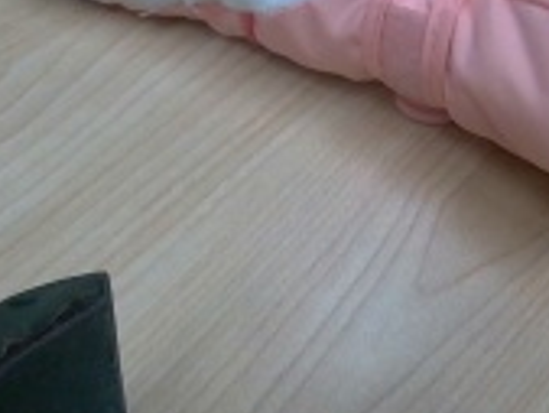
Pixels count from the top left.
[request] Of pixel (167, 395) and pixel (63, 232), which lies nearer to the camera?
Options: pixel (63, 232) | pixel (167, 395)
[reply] pixel (167, 395)
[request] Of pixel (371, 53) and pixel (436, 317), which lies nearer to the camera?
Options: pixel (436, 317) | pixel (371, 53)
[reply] pixel (436, 317)
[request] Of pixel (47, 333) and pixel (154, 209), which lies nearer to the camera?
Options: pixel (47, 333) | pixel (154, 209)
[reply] pixel (47, 333)
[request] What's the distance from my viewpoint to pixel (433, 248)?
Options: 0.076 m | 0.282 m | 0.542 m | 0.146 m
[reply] 0.146 m
